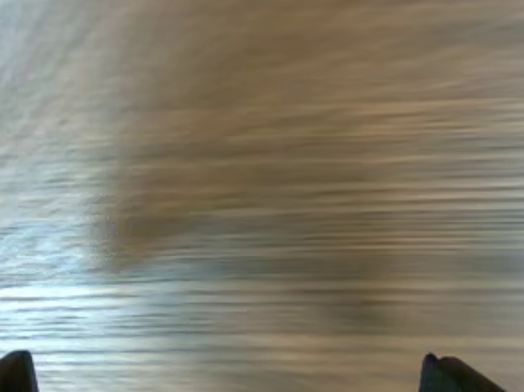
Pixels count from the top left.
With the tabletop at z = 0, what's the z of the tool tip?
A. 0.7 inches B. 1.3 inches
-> A
